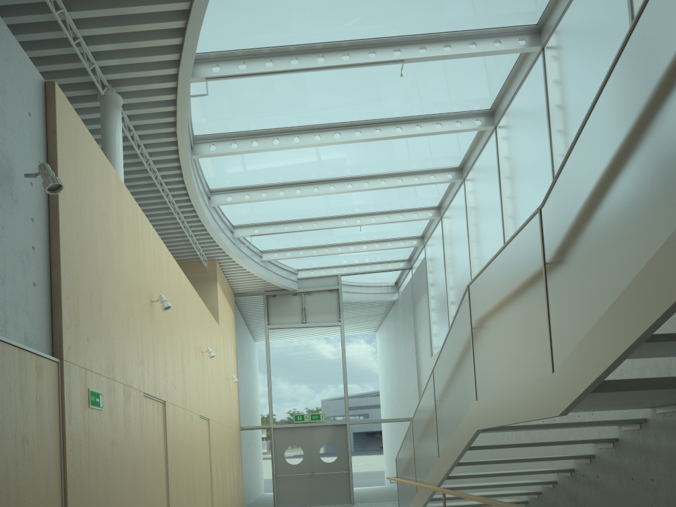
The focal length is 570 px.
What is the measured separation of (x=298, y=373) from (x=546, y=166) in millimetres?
9021

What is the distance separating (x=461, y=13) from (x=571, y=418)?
4.66 m

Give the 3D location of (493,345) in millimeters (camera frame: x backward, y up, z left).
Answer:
(-4333, -682, -1185)

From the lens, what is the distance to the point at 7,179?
3837 millimetres

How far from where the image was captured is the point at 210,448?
9501mm

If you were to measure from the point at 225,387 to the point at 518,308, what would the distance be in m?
9.28

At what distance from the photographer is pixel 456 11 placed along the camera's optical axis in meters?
7.31

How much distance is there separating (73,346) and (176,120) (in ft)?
13.0

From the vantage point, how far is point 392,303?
15447 millimetres

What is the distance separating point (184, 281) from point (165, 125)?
219 cm

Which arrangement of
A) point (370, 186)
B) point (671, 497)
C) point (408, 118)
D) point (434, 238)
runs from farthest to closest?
point (434, 238) > point (370, 186) > point (408, 118) > point (671, 497)

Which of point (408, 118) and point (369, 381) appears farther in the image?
point (369, 381)

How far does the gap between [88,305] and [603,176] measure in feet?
12.4

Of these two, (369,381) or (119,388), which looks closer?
(119,388)

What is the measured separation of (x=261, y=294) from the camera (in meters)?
15.3

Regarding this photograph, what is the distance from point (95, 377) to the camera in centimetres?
458

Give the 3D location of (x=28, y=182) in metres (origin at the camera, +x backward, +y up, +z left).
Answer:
(-4.14, 0.45, 2.08)

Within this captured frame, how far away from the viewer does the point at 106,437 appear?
4.62 meters

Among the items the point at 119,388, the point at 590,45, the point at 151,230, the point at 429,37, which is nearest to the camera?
the point at 119,388

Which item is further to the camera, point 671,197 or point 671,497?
point 671,497

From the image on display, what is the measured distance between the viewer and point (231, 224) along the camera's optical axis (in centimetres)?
1208

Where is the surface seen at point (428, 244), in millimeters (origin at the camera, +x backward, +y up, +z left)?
(-13754, 174, -2094)

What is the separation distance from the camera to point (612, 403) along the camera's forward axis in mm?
3901
